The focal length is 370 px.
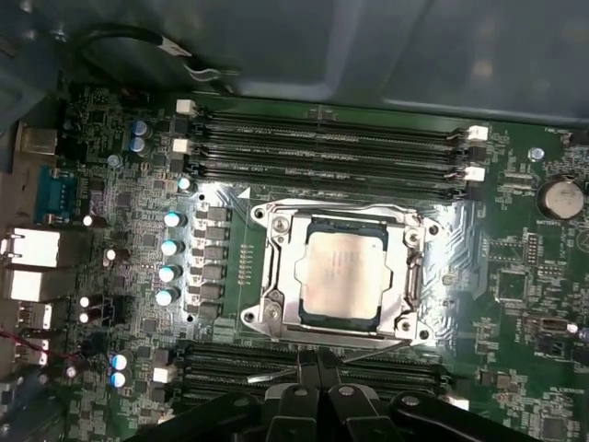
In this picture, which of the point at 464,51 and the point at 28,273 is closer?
the point at 464,51

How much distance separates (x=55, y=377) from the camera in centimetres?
19.4

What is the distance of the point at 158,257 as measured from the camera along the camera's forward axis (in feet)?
0.645

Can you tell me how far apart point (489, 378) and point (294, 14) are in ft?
0.651

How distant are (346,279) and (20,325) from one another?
166 mm

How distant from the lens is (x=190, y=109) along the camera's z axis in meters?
0.180

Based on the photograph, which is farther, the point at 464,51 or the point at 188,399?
the point at 188,399

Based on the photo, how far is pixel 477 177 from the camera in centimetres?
17.8

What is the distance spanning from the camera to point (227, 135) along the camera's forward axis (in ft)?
0.640

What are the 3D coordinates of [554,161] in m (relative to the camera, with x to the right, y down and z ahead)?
(0.142, -0.034, 0.196)

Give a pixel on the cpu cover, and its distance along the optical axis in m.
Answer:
(405, 277), 0.189 m

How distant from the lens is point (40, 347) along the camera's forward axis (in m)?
0.181

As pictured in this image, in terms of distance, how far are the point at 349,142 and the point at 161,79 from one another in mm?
103

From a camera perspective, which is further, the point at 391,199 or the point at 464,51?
the point at 391,199

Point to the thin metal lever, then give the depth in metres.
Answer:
[277,373], 0.187 metres

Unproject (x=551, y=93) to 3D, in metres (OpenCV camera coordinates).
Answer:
(0.117, -0.059, 0.163)

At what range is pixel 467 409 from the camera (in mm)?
175

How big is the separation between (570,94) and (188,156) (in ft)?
0.591

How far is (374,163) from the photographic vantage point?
0.641 ft
